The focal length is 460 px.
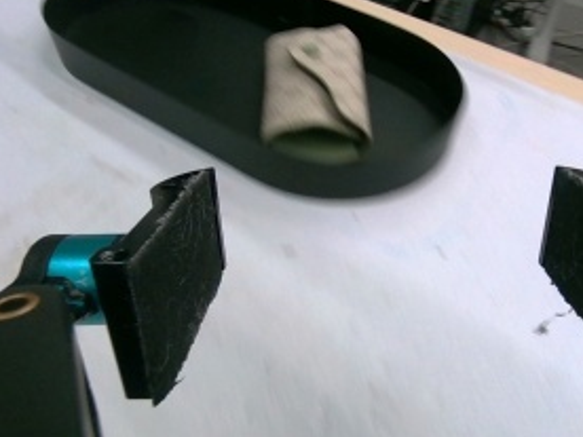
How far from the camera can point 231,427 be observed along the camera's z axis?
172 mm

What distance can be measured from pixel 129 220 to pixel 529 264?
20.0 centimetres

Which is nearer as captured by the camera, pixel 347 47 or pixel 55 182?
pixel 55 182

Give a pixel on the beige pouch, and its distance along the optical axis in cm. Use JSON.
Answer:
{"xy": [315, 85], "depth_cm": 26.2}

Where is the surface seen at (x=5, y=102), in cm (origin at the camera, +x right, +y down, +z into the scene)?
(-17.2, -7.0, 29.9)

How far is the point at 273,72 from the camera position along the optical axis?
281 millimetres

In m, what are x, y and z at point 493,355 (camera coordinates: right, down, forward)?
(0.087, 0.059, 0.189)

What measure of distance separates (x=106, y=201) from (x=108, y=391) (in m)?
0.100

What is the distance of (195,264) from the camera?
0.098 meters

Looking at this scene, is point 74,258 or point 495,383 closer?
point 74,258

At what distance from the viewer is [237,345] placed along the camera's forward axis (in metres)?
0.193

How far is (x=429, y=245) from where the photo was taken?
8.95 inches

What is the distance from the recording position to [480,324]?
0.652 feet

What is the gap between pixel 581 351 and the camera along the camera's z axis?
0.189 meters

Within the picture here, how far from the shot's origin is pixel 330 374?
0.606 feet

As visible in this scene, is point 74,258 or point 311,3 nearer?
point 74,258

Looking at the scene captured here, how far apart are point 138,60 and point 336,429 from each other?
0.900 ft
